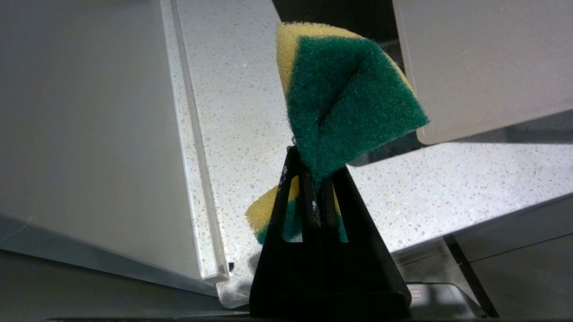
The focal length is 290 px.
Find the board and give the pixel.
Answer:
[483, 67]

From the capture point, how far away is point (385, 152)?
0.34m

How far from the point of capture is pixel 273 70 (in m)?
0.41

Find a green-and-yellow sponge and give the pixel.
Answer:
(344, 103)

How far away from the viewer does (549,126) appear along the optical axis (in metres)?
0.35
